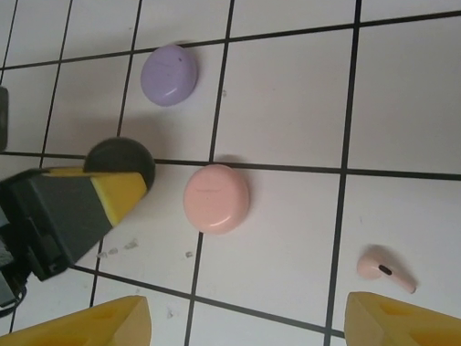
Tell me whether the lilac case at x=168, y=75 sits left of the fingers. yes
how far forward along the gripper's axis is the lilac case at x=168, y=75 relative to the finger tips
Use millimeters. 221
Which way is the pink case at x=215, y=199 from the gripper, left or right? left
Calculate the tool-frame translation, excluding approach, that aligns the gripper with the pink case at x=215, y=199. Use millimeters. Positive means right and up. (-18, -50)
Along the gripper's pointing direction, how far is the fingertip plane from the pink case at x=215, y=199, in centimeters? 14.7
